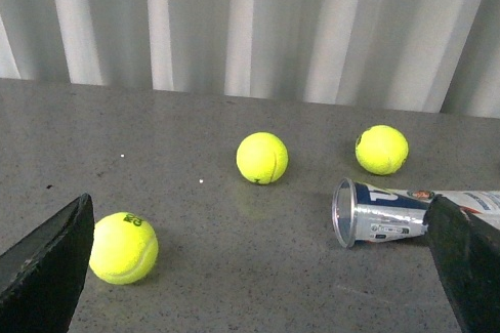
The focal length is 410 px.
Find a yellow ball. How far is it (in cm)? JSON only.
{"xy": [125, 246], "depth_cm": 36.5}
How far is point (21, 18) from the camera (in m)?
0.71
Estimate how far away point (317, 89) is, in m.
0.73
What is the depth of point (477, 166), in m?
0.61
